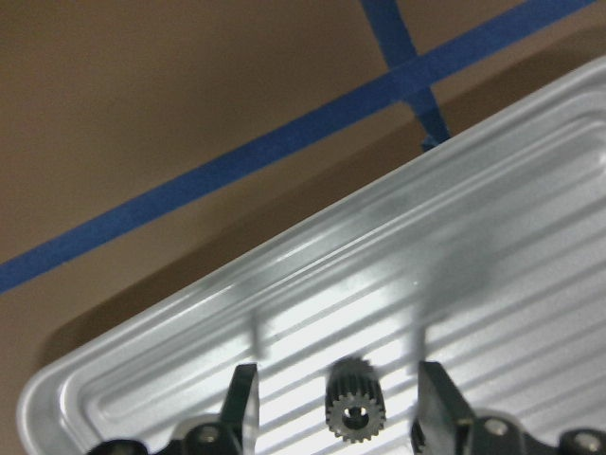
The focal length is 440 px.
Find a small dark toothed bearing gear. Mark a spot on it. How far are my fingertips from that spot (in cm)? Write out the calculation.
Where the fingertips would meet: at (337, 386), depth ≈ 16.0 cm
Small dark toothed bearing gear: at (354, 397), depth ≈ 15.2 cm
Ahead = object depth - fingertip depth = 15.2 - 16.0 = -0.8 cm
Right of the fingertips ≈ 0.5 cm
Down from the fingertips ≈ 0.1 cm
Straight-line distance = √(ahead² + right² + down²) = √((-0.8)² + 0.5² + 0.1²) = 0.9 cm
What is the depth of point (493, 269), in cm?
15.2
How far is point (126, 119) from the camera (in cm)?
15.1
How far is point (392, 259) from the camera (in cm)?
15.4
